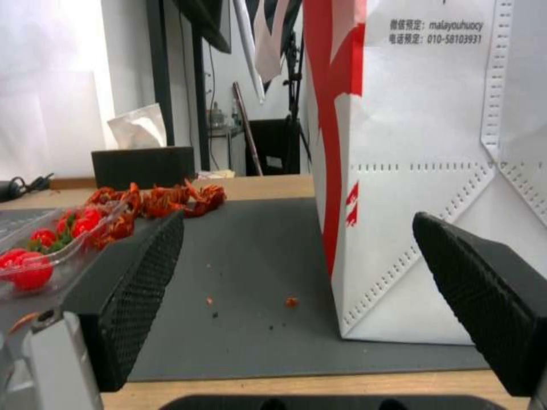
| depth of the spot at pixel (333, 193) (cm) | 22.9 |
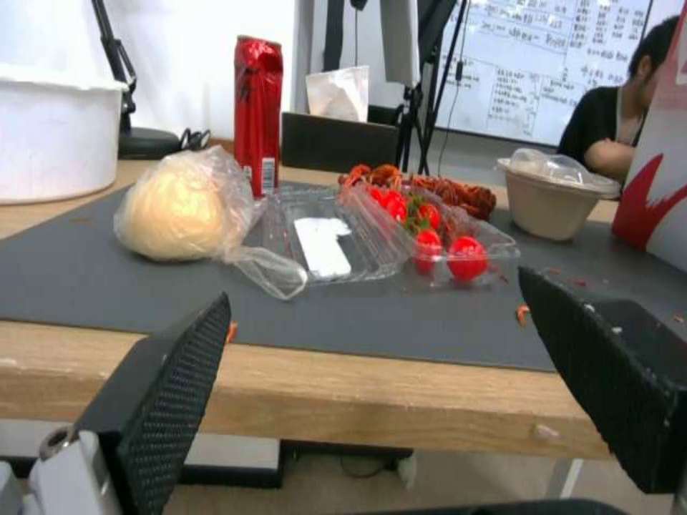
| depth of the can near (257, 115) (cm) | 41.0 |
